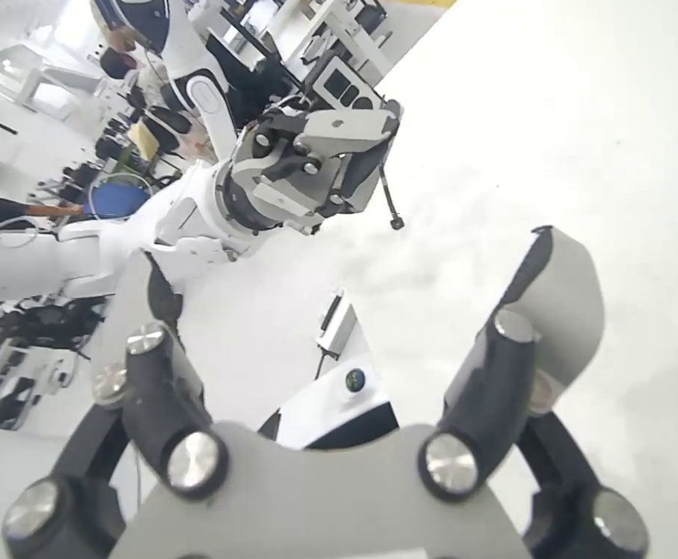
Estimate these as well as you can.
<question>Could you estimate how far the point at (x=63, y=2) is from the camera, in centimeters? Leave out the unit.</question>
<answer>384.4</answer>
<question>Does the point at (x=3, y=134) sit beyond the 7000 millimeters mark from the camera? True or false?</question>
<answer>False.</answer>
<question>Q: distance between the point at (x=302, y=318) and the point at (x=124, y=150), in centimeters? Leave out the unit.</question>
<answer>288.8</answer>
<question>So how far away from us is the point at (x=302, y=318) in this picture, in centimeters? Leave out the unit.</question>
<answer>169.1</answer>
